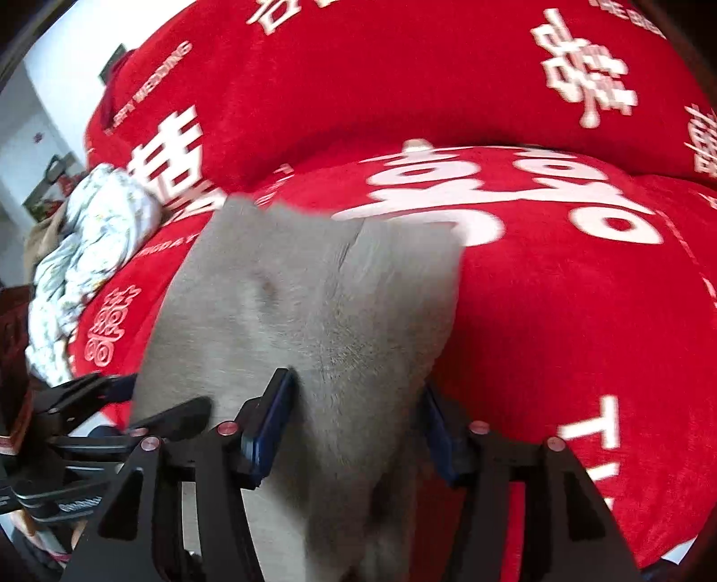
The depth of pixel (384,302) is 5.3 in.
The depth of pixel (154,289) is 15.7 in.
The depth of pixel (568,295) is 5.6 in.
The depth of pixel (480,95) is 10.3 in.
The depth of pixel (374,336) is 5.0 in.
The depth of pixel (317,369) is 4.7 in.
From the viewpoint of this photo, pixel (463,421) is 3.2 in away.
